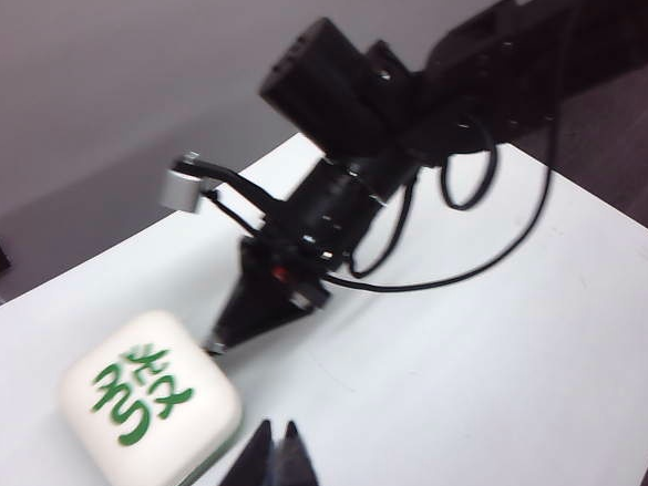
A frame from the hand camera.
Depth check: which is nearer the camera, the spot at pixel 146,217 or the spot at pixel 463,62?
the spot at pixel 463,62
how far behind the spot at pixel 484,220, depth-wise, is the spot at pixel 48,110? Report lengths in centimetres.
18.0 cm
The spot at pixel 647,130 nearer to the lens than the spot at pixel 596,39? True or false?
false
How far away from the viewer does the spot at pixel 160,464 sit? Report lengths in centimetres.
29.2 cm
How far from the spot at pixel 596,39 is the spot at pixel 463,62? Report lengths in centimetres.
6.4 cm
